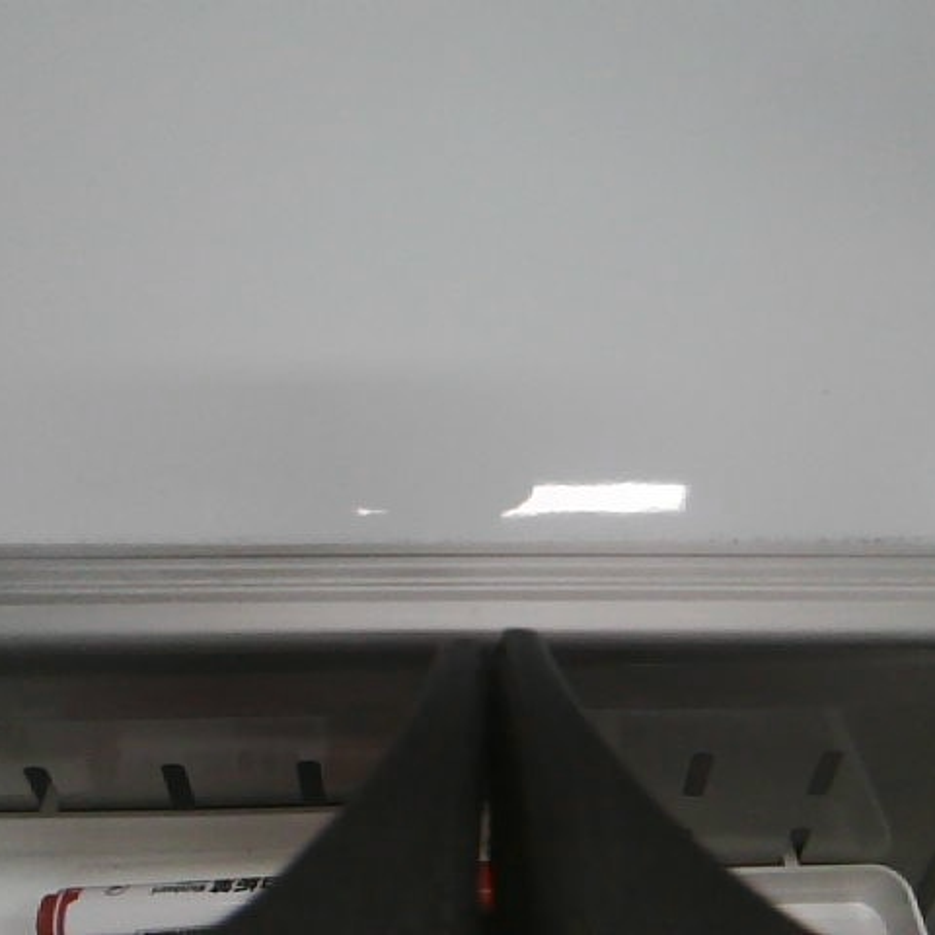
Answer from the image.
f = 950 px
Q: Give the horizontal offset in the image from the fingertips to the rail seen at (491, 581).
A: Left by 0.1 cm
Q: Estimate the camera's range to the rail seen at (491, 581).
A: 18.8 cm
